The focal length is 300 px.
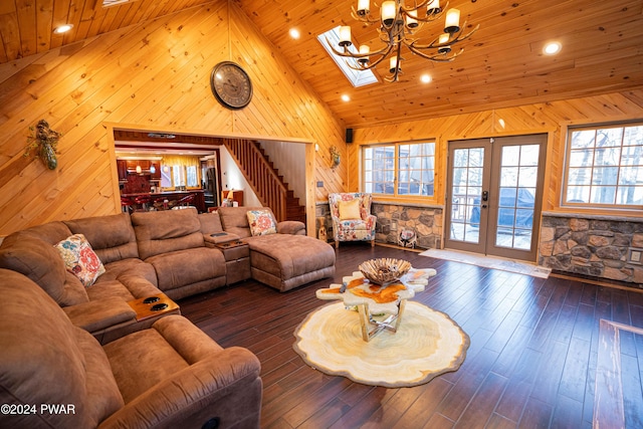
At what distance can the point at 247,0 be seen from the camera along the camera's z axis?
180 inches

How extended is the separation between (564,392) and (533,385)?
6.8 inches

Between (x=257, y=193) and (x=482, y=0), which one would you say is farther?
(x=257, y=193)

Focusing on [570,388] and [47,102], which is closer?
[570,388]

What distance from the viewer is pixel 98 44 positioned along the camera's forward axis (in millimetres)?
3586

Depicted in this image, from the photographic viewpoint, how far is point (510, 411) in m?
1.92

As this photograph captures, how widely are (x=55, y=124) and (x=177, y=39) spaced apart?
6.18 ft

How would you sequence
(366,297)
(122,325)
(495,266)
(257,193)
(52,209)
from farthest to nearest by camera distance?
(257,193) > (495,266) > (52,209) > (366,297) > (122,325)

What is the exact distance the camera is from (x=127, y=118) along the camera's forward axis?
3.84m

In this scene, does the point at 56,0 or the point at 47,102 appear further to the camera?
the point at 47,102

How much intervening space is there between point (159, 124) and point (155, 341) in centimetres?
326

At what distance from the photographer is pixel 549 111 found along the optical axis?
4.39 m

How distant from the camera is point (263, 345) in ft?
8.76

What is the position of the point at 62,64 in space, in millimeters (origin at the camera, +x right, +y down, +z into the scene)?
(-2908, -1683, 3383)

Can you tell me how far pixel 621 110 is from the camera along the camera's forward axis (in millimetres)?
3871

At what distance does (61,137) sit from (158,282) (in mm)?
2007

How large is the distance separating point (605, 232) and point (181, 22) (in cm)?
649

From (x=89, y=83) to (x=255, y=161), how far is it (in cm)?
442

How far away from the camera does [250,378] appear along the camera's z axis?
135 cm

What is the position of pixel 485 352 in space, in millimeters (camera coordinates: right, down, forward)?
(1384, 1160, 2535)

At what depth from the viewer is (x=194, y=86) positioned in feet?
14.3

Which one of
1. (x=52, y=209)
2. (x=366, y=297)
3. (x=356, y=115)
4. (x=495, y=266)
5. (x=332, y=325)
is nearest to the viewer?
(x=366, y=297)

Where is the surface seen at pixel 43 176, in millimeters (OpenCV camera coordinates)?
(-3125, -429, 3385)
